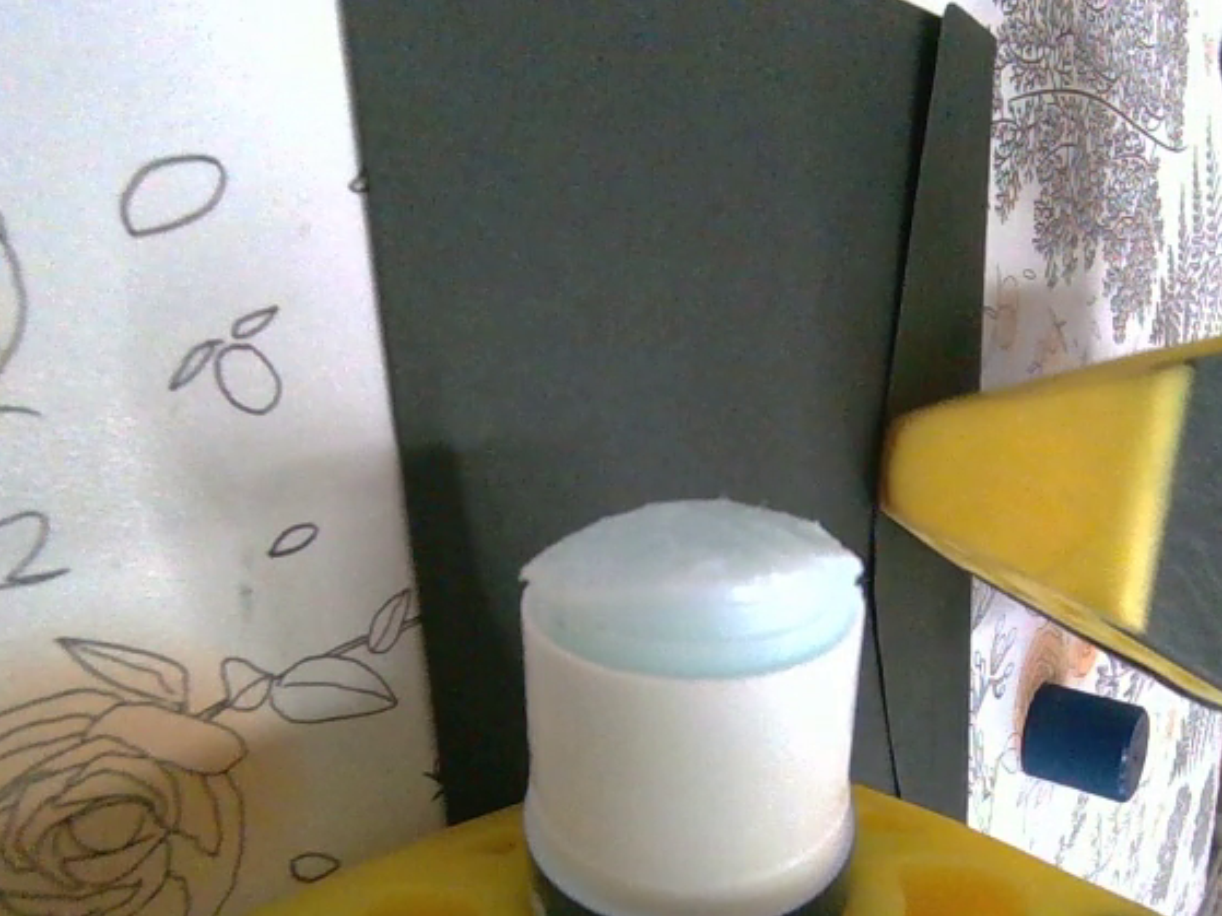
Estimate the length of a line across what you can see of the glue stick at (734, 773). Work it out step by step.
Physical span: about 2.2 cm
Opposite edges: (530, 773), (847, 773)
Span in pixels = 847 - 530 = 317 px
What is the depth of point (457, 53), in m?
0.076
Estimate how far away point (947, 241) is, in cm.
15.0
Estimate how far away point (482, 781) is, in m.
0.089
